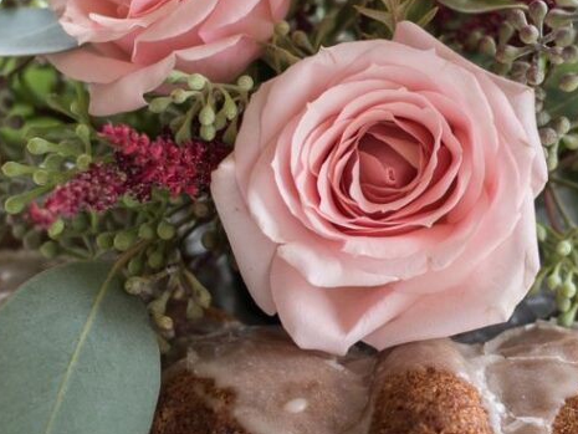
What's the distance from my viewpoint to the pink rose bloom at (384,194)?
Roughly 50.2 cm

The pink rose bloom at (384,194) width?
Roughly 6.4 cm

